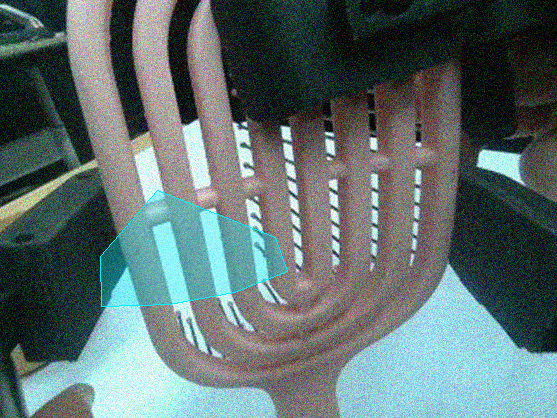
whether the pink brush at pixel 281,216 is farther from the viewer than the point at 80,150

No.

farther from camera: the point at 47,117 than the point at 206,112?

Yes.

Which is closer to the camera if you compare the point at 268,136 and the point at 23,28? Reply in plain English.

The point at 268,136 is closer.

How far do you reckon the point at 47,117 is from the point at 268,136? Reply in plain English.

Straight line: 187.3cm.

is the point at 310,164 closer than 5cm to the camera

No.

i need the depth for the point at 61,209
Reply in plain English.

The depth is 7.2cm.

